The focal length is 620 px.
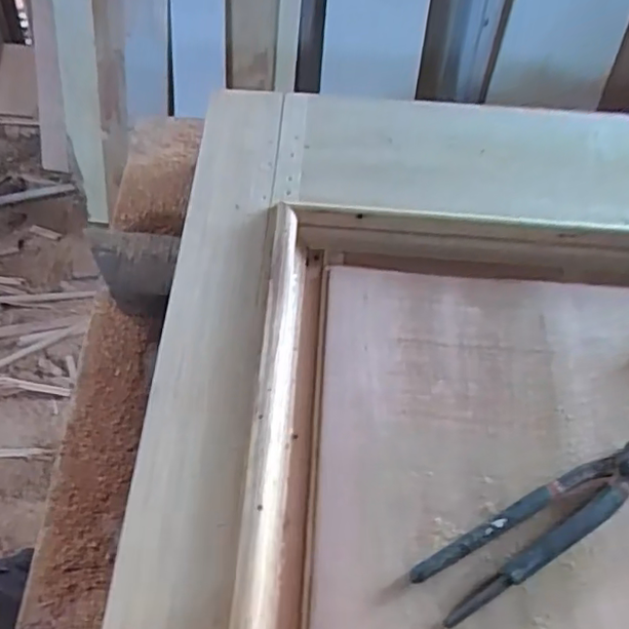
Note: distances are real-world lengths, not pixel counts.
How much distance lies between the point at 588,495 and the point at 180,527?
0.315 meters

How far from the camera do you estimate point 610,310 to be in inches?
23.46

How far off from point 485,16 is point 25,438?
148.1 centimetres

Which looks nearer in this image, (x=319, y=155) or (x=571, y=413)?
(x=571, y=413)

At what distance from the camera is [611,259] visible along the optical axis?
0.623 metres

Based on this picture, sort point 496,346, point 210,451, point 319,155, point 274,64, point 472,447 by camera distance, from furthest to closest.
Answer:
point 274,64
point 319,155
point 496,346
point 472,447
point 210,451

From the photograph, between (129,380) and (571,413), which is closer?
(571,413)

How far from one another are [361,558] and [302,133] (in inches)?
17.18

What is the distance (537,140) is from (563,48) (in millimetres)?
1114

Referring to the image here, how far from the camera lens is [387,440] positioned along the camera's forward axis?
1.692 ft

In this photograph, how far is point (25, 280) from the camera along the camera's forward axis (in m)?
1.596

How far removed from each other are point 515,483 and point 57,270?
4.698 feet

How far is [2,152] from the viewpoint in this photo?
184.8 centimetres

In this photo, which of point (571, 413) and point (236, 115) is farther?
point (236, 115)

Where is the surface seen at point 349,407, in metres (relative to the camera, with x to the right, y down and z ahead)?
(0.029, 0.080, 0.526)

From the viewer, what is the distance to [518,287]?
602mm

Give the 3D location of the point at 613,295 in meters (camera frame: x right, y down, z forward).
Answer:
(0.280, -0.017, 0.614)

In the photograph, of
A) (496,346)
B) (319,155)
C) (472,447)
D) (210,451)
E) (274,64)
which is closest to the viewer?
(210,451)

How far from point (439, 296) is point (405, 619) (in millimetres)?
285

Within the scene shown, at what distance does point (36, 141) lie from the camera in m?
1.859

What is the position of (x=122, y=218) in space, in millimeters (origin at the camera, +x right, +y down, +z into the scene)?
(-227, -113, 718)

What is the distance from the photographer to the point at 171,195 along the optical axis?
0.746 metres

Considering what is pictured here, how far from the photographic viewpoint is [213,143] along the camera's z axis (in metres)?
0.678
